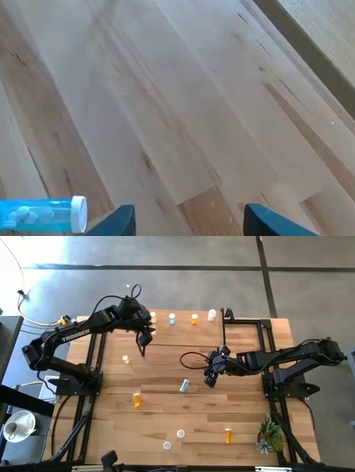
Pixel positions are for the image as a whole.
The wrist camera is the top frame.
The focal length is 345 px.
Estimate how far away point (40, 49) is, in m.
0.336
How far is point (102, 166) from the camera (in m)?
0.285
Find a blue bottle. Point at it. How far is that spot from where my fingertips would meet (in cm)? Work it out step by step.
Where the fingertips would meet: pixel (196, 218), depth ≈ 10.9 cm
Blue bottle: pixel (40, 214), depth ≈ 24.8 cm
Forward = object depth - fingertip depth = 24.8 - 10.9 = 13.9 cm
Right of the fingertips ≈ -9.8 cm
Down from the fingertips ≈ 2.1 cm
Distance = √(forward² + right² + down²) = √(13.9² + (-9.8)² + 2.1²) = 17.1 cm
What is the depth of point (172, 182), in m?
0.282
